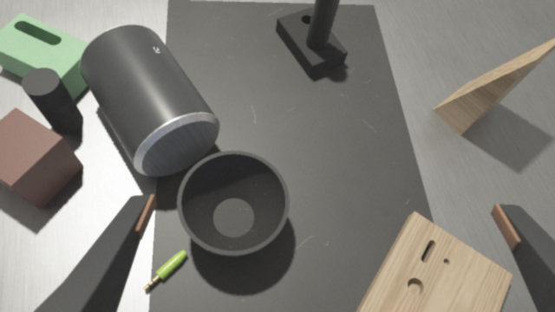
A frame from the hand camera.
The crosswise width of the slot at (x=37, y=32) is 1.2 centimetres.
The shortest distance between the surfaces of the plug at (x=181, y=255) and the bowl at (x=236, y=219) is 1.9 centimetres.
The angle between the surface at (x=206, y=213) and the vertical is 40°.
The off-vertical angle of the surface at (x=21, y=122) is 90°.
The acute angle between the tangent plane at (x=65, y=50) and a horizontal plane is 0°.
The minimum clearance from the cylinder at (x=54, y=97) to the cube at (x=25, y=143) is 1.1 centimetres.
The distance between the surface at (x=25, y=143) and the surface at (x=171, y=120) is 11.0 centimetres.
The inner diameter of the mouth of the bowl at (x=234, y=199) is 7.6 centimetres.
